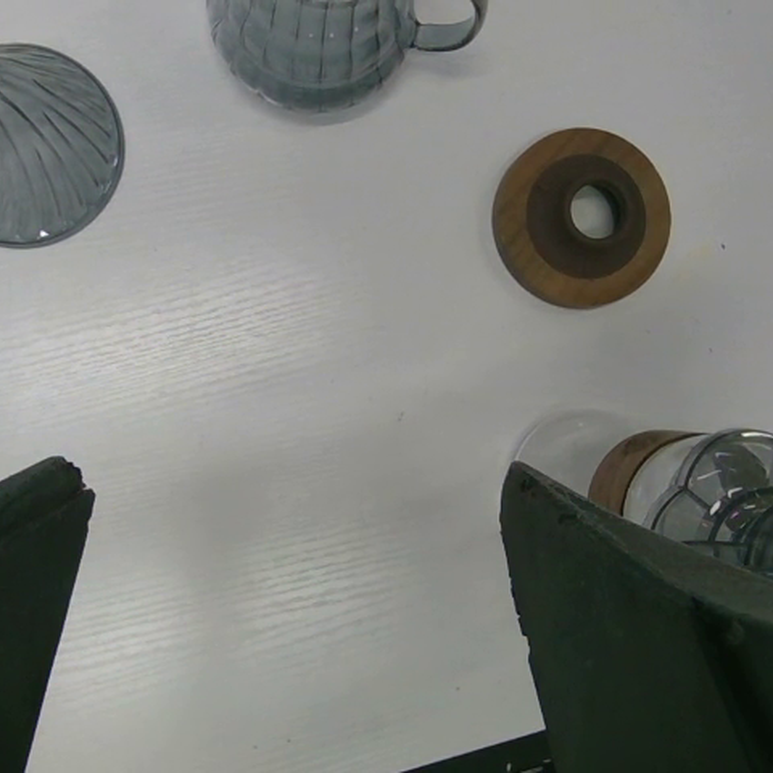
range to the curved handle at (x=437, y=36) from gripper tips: 306 mm.
